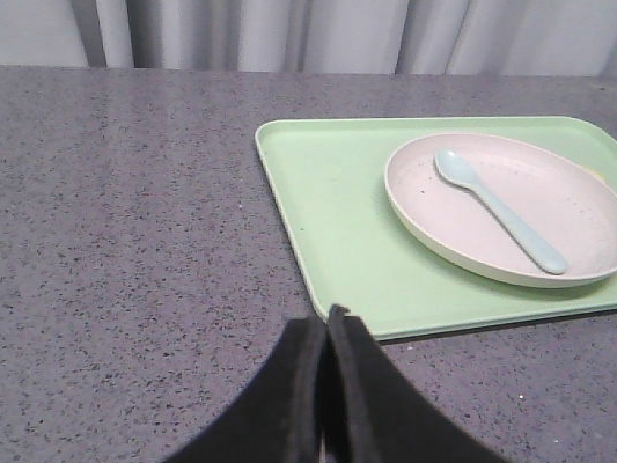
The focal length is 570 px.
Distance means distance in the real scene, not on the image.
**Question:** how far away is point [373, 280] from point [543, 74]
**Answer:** about 52.9 cm

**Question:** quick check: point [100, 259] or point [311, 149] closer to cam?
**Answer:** point [100, 259]

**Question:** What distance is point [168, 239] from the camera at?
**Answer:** about 40.4 cm

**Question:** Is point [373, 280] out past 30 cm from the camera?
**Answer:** yes

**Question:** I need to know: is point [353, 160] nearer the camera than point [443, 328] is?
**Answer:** no

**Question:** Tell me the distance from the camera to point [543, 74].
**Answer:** about 77.0 cm

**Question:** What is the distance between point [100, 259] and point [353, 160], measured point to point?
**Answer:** about 23.9 cm

